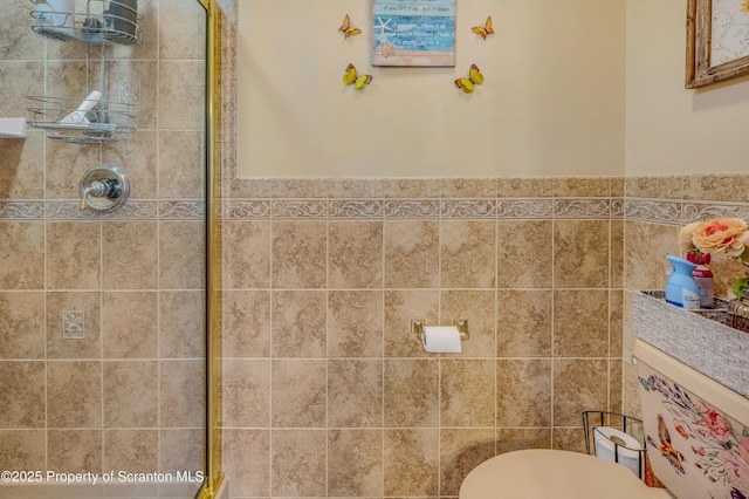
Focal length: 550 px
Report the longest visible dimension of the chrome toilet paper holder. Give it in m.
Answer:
0.17 metres
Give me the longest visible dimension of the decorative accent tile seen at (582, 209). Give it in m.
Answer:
0.17 metres
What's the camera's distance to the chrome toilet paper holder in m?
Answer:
1.63 metres
